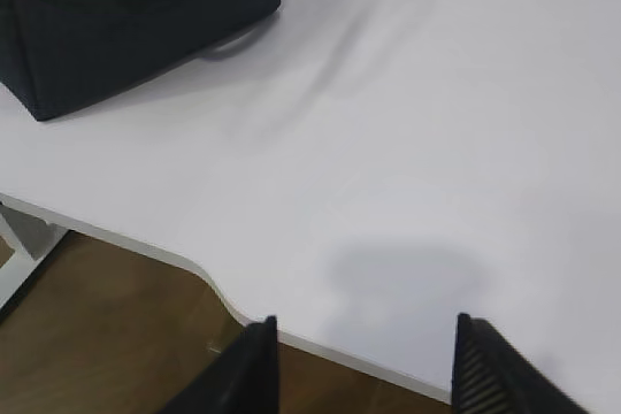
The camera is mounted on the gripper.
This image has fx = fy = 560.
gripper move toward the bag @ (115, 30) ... left by 171 mm, up by 41 mm, forward by 334 mm
